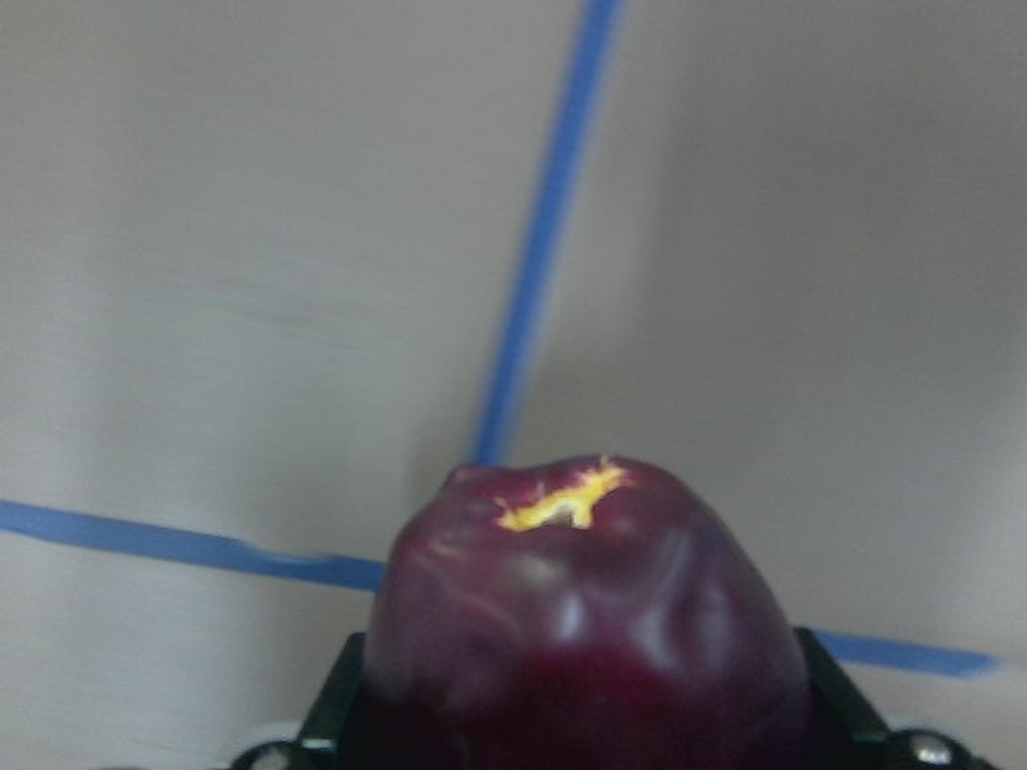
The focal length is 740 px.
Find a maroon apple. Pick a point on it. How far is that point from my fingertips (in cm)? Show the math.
Where the fingertips would meet: pixel (575, 654), depth ≈ 16.0 cm
Maroon apple: pixel (572, 616), depth ≈ 13.3 cm
Forward = object depth - fingertip depth = 13.3 - 16.0 = -2.7 cm
Right of the fingertips ≈ -0.3 cm
Down from the fingertips ≈ -1.7 cm
Straight-line distance = √(forward² + right² + down²) = √((-2.7)² + (-0.3)² + (-1.7)²) = 3.2 cm
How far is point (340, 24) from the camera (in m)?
0.196
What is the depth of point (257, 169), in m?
0.200
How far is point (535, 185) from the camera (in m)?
0.209
